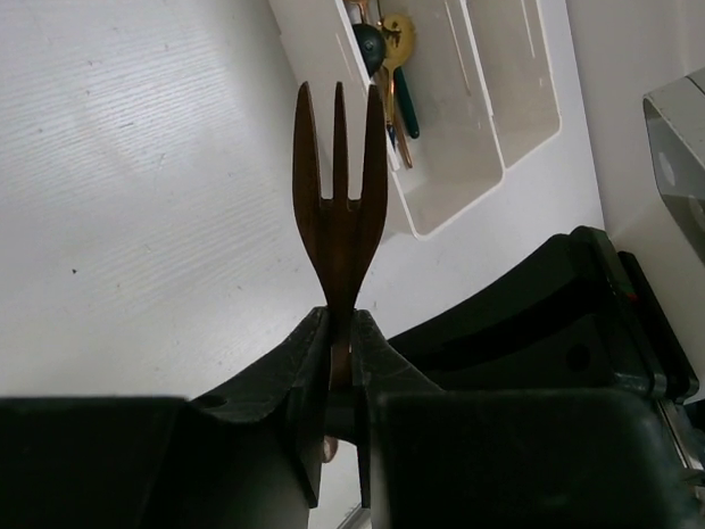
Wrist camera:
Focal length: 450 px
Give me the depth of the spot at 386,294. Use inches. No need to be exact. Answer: About 19 in.
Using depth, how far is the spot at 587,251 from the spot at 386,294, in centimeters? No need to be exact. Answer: About 35 cm.
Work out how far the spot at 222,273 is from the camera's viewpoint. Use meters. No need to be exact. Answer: About 0.36 m.
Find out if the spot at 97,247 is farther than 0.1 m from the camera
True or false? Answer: True.
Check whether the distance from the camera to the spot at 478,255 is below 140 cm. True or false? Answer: True.
